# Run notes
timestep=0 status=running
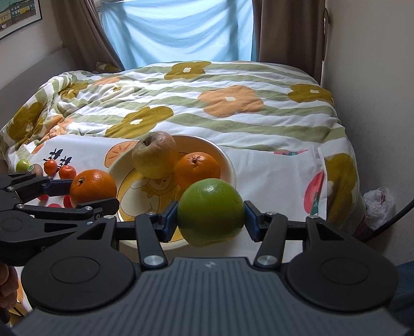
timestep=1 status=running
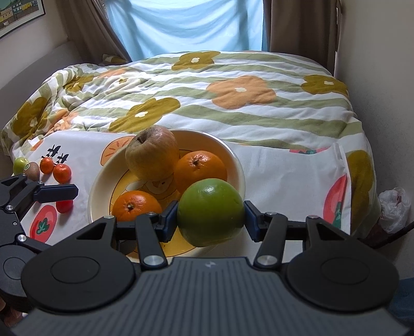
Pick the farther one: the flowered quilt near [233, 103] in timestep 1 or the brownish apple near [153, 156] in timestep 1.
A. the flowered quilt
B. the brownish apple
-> A. the flowered quilt
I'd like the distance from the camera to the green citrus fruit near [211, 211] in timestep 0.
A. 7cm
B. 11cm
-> B. 11cm
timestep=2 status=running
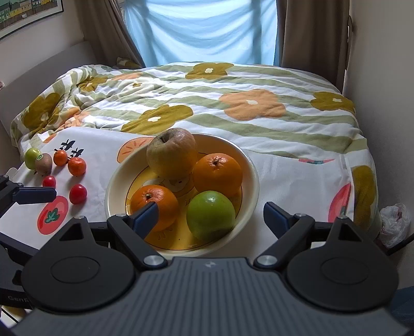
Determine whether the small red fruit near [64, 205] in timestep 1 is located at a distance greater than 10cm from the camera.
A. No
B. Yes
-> B. Yes
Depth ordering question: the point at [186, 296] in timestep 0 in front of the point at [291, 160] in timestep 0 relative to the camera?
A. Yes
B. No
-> A. Yes
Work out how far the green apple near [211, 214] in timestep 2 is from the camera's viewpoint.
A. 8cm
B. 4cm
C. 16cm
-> C. 16cm
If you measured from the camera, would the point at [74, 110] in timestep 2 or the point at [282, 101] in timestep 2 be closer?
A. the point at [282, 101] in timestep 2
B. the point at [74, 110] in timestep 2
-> A. the point at [282, 101] in timestep 2
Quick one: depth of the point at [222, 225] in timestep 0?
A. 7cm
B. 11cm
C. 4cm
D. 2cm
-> B. 11cm
